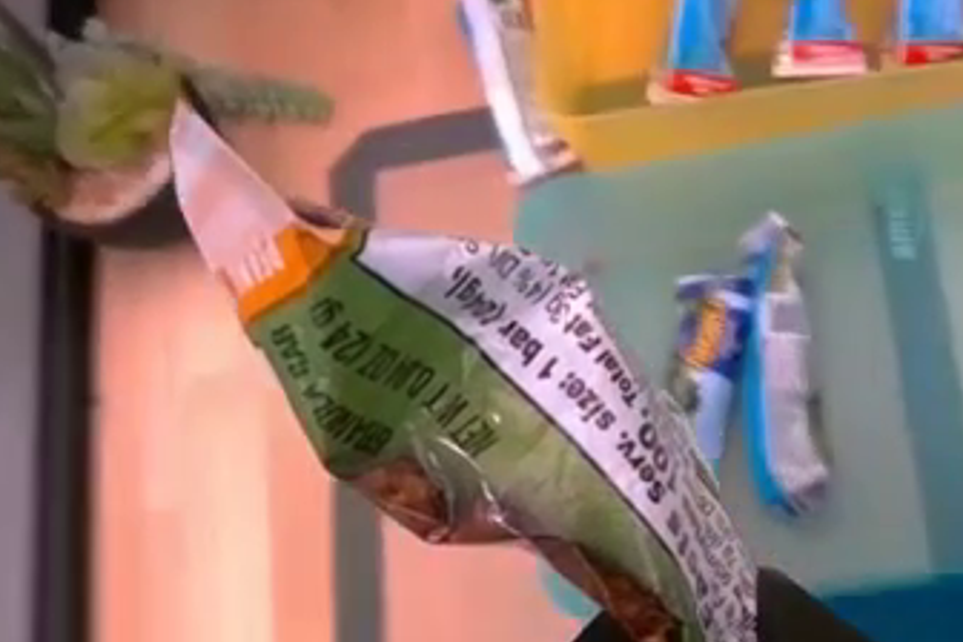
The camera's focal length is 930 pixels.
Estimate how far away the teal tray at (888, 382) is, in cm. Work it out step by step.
Real size ≈ 20.2 cm
Edge pixels: (841, 131), (925, 576)
Size in the image = √((925 − 841)² + (576 − 131)²) = 453 px
Distance from the camera = focal length × real size / size in the image = 930 × 20.2 / 453 = 41.5 cm
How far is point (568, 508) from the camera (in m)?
0.08
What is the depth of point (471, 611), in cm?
42.8
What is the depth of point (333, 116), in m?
0.51
